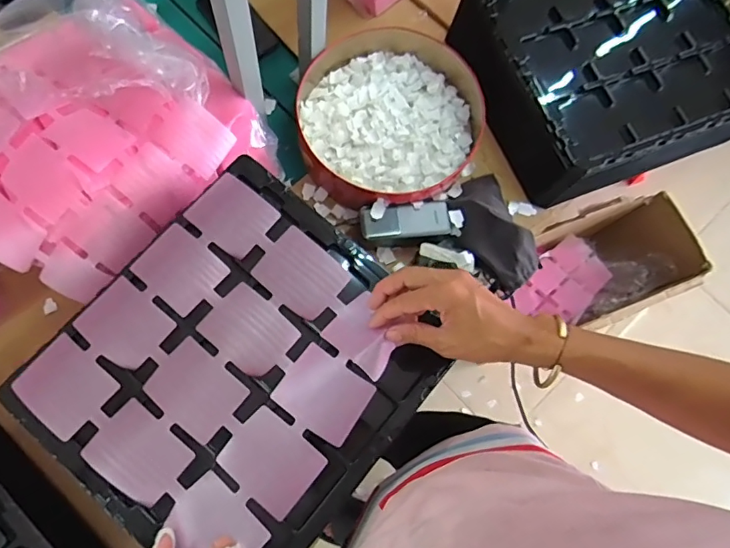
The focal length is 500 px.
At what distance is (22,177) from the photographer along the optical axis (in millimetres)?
549

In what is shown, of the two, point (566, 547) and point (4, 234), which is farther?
point (4, 234)

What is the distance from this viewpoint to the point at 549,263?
134.7cm

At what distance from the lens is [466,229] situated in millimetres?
727

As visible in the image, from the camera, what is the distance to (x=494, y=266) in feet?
2.36

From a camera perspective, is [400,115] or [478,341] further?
[400,115]

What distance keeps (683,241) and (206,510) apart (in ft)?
4.18

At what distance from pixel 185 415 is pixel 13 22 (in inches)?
21.49

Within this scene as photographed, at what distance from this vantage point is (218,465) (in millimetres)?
476

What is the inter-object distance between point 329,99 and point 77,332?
20.18 inches

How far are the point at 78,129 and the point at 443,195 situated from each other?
50.2 centimetres

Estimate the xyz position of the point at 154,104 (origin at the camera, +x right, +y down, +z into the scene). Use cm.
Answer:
(-27.2, -21.8, 61.3)

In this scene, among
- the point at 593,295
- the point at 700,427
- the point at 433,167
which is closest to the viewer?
the point at 700,427

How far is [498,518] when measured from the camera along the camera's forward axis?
0.28 meters

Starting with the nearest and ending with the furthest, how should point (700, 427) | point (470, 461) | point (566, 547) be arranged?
point (566, 547) < point (700, 427) < point (470, 461)

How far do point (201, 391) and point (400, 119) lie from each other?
20.10 inches

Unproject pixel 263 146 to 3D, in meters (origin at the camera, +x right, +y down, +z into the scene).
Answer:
(-0.144, -0.178, 0.680)

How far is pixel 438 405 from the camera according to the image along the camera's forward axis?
57.92 inches

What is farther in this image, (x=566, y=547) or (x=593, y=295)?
(x=593, y=295)

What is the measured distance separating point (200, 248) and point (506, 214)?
0.46m

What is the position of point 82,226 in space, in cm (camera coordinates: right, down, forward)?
(-34.1, -5.8, 56.3)

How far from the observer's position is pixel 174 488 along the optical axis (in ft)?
1.51

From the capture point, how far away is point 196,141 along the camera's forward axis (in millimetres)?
628
